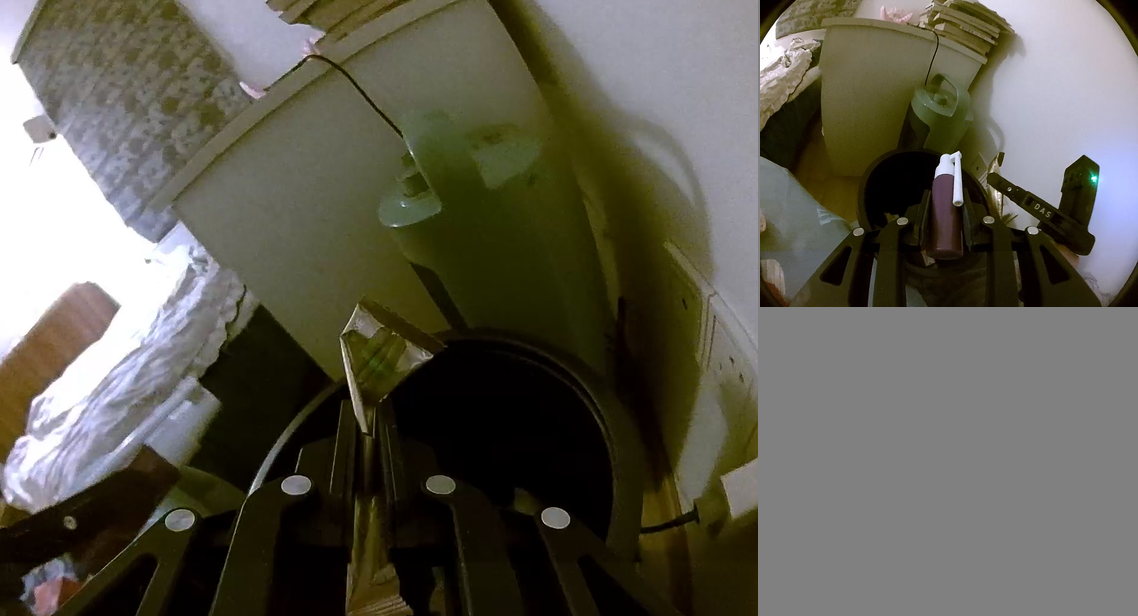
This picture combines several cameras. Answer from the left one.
- the crumpled foil wrapper at <377, 369> depth value: 12.1 centimetres
- the spot at pixel <352, 435> distance from viewpoint: 10.3 centimetres
- real distance the spot at pixel <307, 196> to the crumpled foil wrapper at <377, 369>: 43.5 centimetres
- distance from camera to the spot at pixel <307, 196>: 50.4 centimetres
- lens-to-spot at pixel <116, 95> distance: 145.3 centimetres
- which farther the spot at pixel <544, 529> or the spot at pixel <223, 292>: the spot at pixel <223, 292>
- the spot at pixel <330, 98>-to-spot at pixel <122, 290> depth gap: 197.2 centimetres
